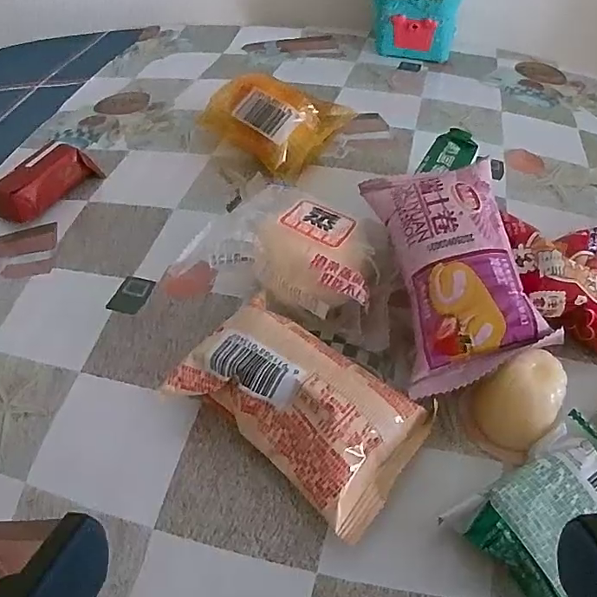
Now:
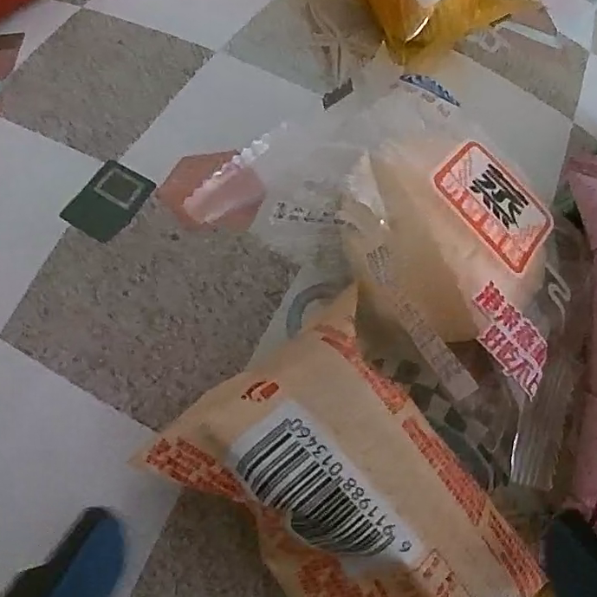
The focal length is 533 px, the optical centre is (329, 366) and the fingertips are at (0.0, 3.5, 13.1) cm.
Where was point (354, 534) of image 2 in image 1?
[267, 372]
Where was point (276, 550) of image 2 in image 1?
[243, 415]
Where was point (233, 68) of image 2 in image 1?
[185, 215]
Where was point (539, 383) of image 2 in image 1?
[365, 295]
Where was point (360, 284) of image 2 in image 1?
[266, 289]
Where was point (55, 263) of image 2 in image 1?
[107, 331]
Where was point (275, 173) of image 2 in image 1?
[213, 252]
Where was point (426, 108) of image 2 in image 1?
[276, 194]
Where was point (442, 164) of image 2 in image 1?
[284, 213]
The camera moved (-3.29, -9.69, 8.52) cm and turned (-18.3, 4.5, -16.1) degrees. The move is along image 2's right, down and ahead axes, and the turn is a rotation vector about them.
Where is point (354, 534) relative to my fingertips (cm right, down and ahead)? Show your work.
Match in image 1: (267, 372)
Lens distortion: small
Corrected for the turn = (267, 372) rotated by (18.3, -4.5, 16.1) degrees = (246, 172)
Disparity in y = 172 - 534 = -362 px
Pixels from centre = 172 - 366 = -194 px
Depth = (focal length * move down - pixels from centre * move ahead) / disparity = (533 * (-9.69) - (-194) * 8.52) / (-362) = (-5164.77 - (-1652.88)) / (-362) = -3511.89 / (-362) = 9.7 cm
Right of the camera = (x - centre x) * depth / focal length = (354 - 329) * 9.7 / 533 = 0.5 cm
Down from the camera = (y - centre y) * depth / focal length = (534 - 366) * 9.7 / 533 = 3.1 cm
Offset = (right, down, depth) - fingertips = (0.5, 3.1, 9.7) - (0.0, 3.5, 13.1) = (0.5, -0.4, -3.4) cm
Between the fingers? maybe
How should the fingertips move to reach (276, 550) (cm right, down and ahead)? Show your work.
Match in image 1: (243, 415)
Lens distortion: small
Corrected for the turn = (243, 415) rotated by (18.3, -4.5, 16.1) degrees = (210, 210)
Disparity in y = 210 - 550 = -340 px
Pixels from centre = 210 - 366 = -156 px
Depth = (focal length * move down - pixels from centre * move ahead) / disparity = (533 * (-9.69) - (-156) * 8.52) / (-340) = (-5164.77 - (-1329.12)) / (-340) = -3835.65 / (-340) = 11.3 cm
Right of the camera: about -1.2 cm
Down from the camera: about 4.1 cm
Offset = (right, down, depth) - fingertips = (-1.2, 4.1, 11.3) - (0.0, 3.5, 13.1) = (-1.2, 0.6, -1.8) cm
Between the fingers? yes
